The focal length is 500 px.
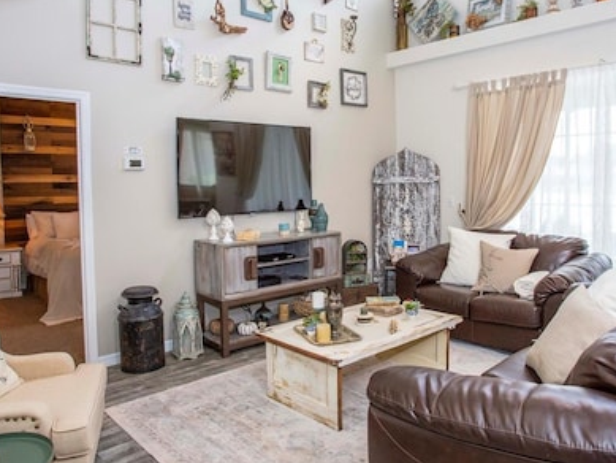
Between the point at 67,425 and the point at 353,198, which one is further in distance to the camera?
the point at 353,198

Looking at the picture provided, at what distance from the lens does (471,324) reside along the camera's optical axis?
4.14m

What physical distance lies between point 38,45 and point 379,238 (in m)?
3.82

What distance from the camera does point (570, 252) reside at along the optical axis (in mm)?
4218

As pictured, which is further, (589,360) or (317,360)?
(317,360)

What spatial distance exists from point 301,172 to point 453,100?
193cm

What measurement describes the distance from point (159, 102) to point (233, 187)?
0.95m

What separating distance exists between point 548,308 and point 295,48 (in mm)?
3342

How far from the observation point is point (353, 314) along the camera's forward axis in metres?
3.54

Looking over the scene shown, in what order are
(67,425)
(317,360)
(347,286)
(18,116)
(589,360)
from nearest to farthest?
(589,360) → (67,425) → (317,360) → (347,286) → (18,116)

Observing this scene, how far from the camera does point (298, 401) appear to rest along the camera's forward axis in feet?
9.99

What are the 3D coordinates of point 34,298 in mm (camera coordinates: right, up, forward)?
(-3147, -765, 6033)

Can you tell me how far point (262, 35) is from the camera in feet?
15.3

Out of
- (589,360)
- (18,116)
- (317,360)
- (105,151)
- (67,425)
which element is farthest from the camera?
(18,116)

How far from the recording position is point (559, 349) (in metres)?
2.14

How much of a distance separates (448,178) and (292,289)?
2.31m

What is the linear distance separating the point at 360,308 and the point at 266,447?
50.5 inches

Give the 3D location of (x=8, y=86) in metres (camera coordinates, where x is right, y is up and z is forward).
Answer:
(-2.01, 0.98, 3.46)

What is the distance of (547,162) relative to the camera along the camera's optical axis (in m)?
4.70

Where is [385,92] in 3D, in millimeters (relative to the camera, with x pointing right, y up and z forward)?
(944, 1678, 5921)

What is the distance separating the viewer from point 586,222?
4.51 metres

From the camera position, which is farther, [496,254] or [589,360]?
[496,254]

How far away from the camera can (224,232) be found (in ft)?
14.4
